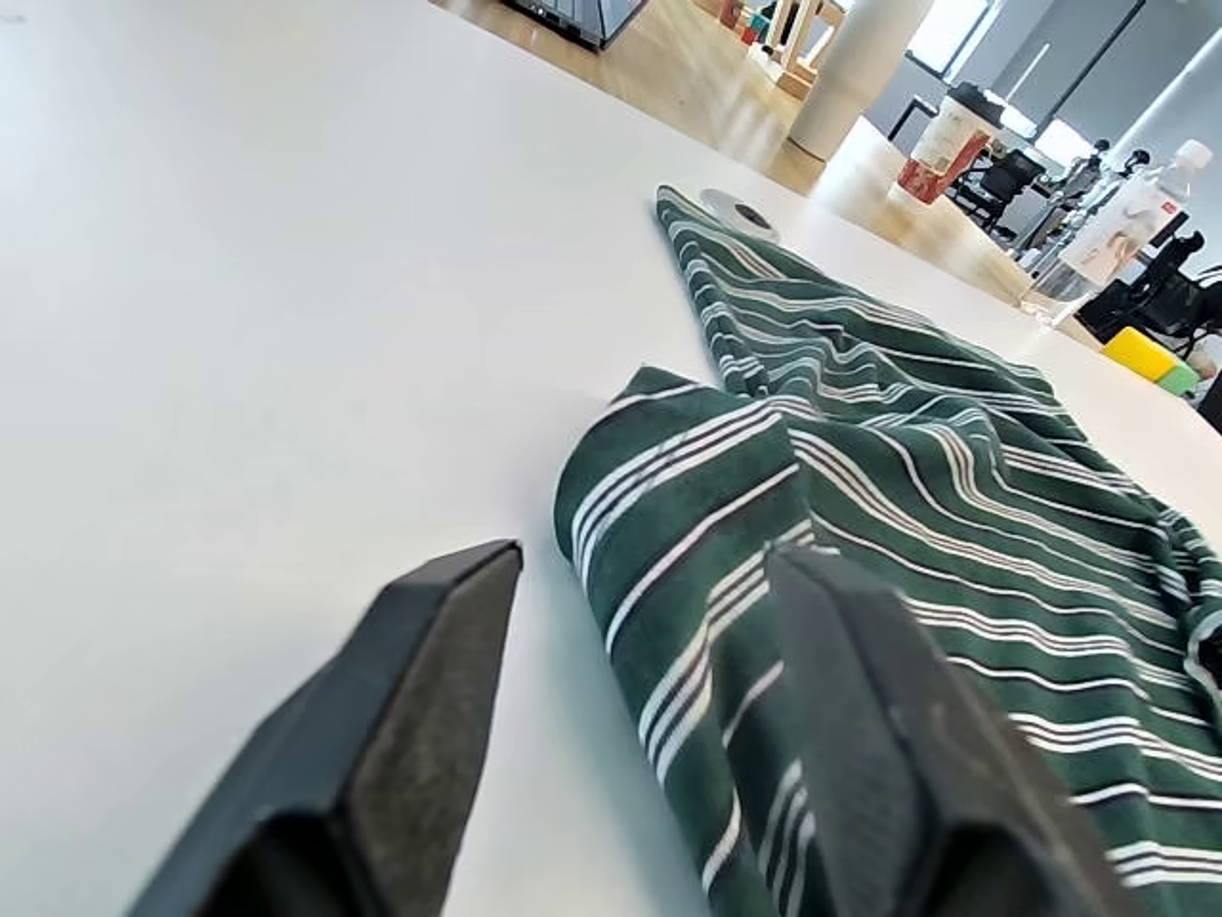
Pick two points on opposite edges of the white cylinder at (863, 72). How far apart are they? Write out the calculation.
Physical span ≈ 7.1 cm
Opposite edges: (829, 54), (884, 84)
Span in the image = √((884 − 829)² + (84 − 54)²) = 63 px
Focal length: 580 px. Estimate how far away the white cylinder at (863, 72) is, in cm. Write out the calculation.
Distance = focal length × physical span ÷ span in the image = 580 × 7.1 ÷ 63 = 65.4 cm
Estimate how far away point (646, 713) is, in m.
0.118
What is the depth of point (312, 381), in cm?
15.9
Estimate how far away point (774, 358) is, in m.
0.262
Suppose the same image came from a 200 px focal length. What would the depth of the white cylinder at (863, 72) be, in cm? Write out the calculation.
Distance = focal length × physical span ÷ span in the image = 200 × 7.1 ÷ 63 = 22.5 cm
